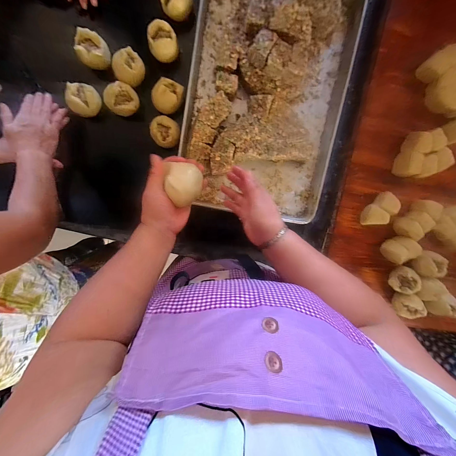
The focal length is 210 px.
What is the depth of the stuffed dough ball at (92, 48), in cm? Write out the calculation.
Opposite edges: (92, 30), (93, 69)
Physical size: about 9.4 cm
Size in pixels = sqrt((93 - 92)^2 + (69 - 30)^2) = 39 px
Depth = focal length * physical size / size in pixels = 210 * 9.4 / 39 = 50.6 cm
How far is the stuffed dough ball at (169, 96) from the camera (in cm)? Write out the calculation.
Opposite edges: (166, 78), (166, 115)
Physical size: about 9.7 cm
Size in pixels = 115 - 78 = 37 px
Depth = focal length * physical size / size in pixels = 210 * 9.7 / 37 = 55.1 cm
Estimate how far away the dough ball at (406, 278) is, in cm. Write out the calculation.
Opposite edges: (387, 281), (421, 281)
Physical size: about 10.0 cm
Size in pixels = 421 - 387 = 34 px
Depth = focal length * physical size / size in pixels = 210 * 10.0 / 34 = 61.8 cm
